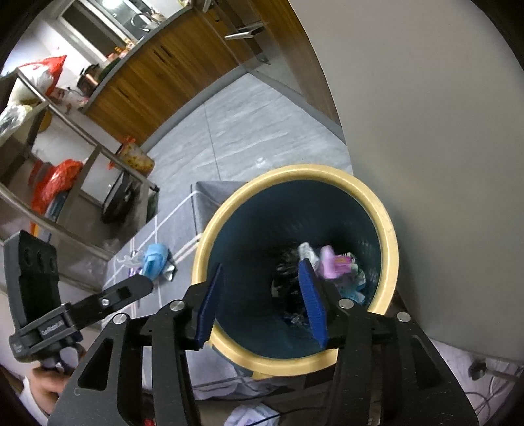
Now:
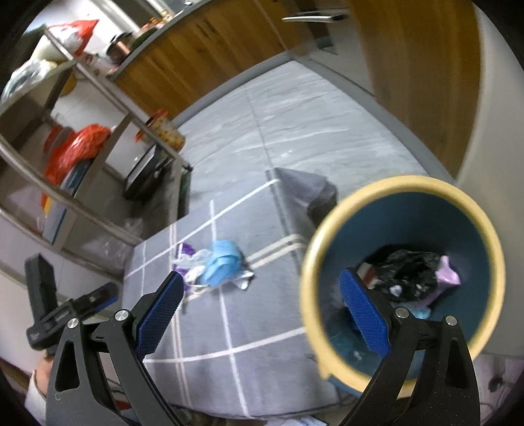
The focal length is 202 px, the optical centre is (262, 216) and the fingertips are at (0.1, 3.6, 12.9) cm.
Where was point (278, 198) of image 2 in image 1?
[194, 206]
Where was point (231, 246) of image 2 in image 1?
[159, 247]
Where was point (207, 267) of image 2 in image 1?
[143, 266]
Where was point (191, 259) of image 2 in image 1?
[133, 260]
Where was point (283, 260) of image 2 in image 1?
[193, 254]
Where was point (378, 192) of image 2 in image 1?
[254, 187]
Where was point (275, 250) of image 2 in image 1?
[189, 248]
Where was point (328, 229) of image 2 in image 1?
[213, 225]
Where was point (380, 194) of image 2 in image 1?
[258, 188]
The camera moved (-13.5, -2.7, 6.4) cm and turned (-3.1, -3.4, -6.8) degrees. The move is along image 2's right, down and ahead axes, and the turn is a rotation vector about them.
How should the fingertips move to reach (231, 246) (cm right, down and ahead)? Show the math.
Same point in image 1: (159, 247)
Lens distortion: too large to triangulate
Estimated depth ≈ 29.6 cm
Right of the camera ≈ -4.7 cm
Down from the camera ≈ 4.5 cm
From the fingertips = (right, down, depth) − fingertips = (-4.7, 4.5, 29.6) − (0.1, 3.6, 12.9) = (-4.8, 0.9, 16.7) cm
Between the fingers? no
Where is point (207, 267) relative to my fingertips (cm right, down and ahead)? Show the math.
Same point in image 1: (143, 266)
Lens distortion: too large to triangulate
Estimated depth ≈ 27.3 cm
Right of the camera ≈ -7.9 cm
Down from the camera ≈ 7.3 cm
From the fingertips = (right, down, depth) − fingertips = (-7.9, 7.3, 27.3) − (0.1, 3.6, 12.9) = (-8.0, 3.7, 14.4) cm
Between the fingers? no
